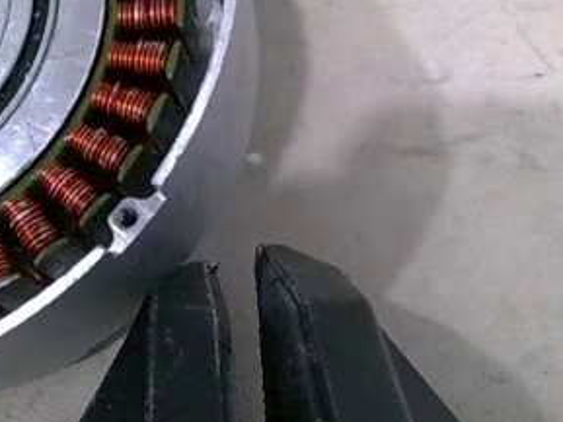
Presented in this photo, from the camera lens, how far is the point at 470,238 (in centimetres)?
11.2

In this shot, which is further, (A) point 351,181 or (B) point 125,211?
(A) point 351,181

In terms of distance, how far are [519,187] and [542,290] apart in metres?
0.02

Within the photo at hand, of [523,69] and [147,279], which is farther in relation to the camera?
[523,69]

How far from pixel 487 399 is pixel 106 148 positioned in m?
0.06

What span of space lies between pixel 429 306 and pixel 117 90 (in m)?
0.05

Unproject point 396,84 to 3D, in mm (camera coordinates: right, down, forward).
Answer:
(17, -19, 122)

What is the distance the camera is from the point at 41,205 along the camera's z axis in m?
0.09

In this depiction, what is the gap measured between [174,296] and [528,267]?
0.171ft

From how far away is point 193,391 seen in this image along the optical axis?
0.219 feet

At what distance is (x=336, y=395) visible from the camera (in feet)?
0.22

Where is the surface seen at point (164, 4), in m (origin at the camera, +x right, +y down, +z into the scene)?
(-0.014, -0.025, 0.093)

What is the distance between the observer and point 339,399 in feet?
0.22

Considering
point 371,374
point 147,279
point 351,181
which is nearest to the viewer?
point 371,374

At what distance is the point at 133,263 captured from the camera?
87mm

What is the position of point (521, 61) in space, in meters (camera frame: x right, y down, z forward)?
(0.036, -0.023, 0.125)

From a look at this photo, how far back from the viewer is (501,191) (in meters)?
0.12

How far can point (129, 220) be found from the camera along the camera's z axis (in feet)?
0.28

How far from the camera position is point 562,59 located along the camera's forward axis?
0.12 metres

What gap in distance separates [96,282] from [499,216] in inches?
2.32

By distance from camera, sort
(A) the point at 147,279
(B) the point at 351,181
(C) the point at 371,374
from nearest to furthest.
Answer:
1. (C) the point at 371,374
2. (A) the point at 147,279
3. (B) the point at 351,181

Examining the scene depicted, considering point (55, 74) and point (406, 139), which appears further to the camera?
point (406, 139)
